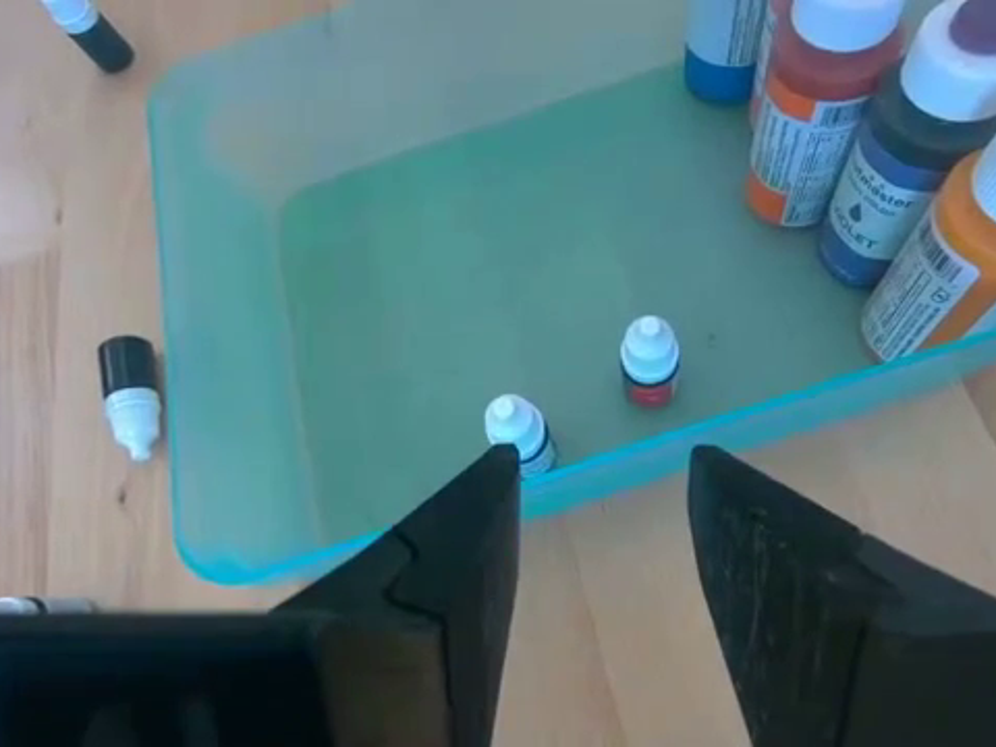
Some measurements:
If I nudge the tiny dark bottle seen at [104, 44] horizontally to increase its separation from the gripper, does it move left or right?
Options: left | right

left

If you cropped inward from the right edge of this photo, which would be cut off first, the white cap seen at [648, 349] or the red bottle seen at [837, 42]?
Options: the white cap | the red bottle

the red bottle

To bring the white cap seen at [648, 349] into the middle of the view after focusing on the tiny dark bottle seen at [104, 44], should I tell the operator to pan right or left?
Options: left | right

right

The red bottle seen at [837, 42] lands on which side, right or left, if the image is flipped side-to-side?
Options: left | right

left

